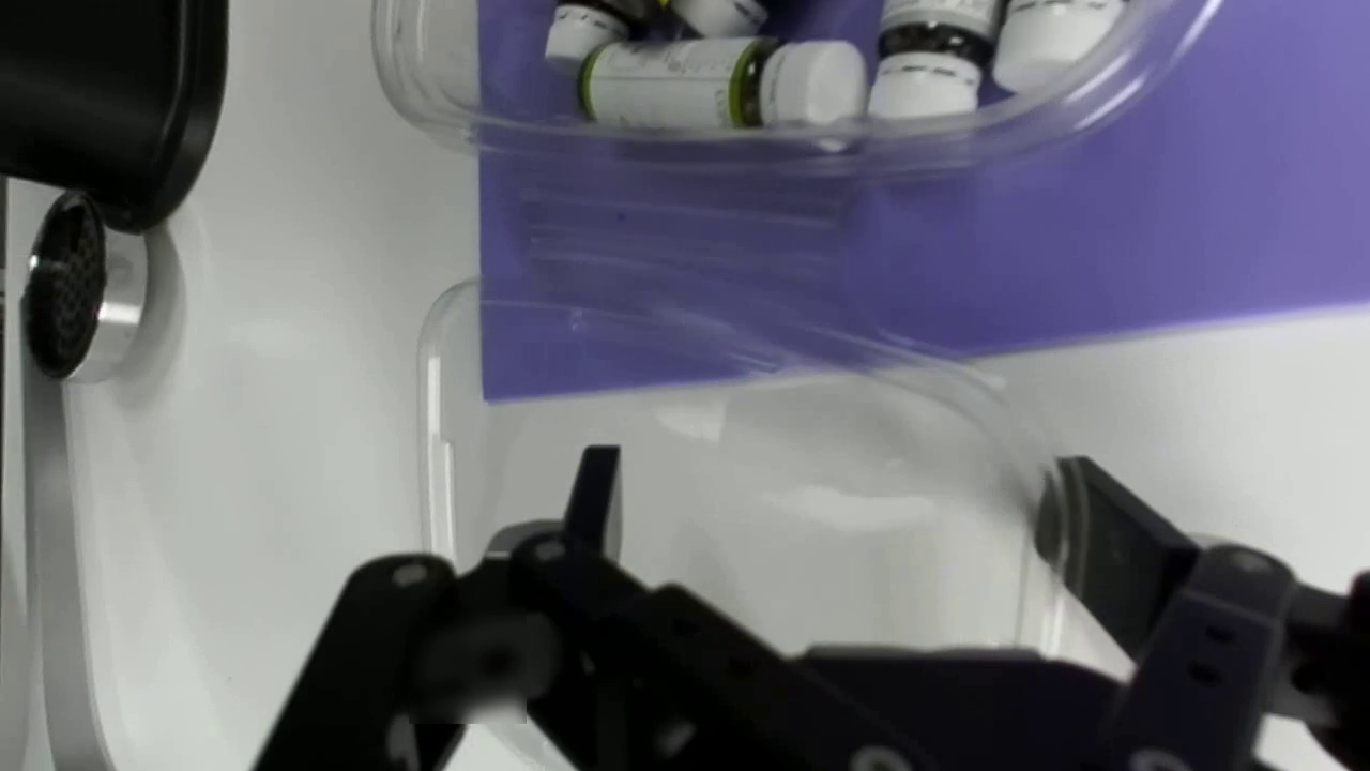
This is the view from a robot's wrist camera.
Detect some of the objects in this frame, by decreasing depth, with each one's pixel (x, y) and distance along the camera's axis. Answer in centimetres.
round metal strainer: [86, 290], 35.4 cm
clear plastic container: [468, 74], 27.0 cm
clear plastic container: [833, 487], 19.2 cm
small medicine bottle: [759, 81], 17.0 cm
small medicine bottle: [935, 56], 15.7 cm
purple sheet: [1235, 189], 15.0 cm

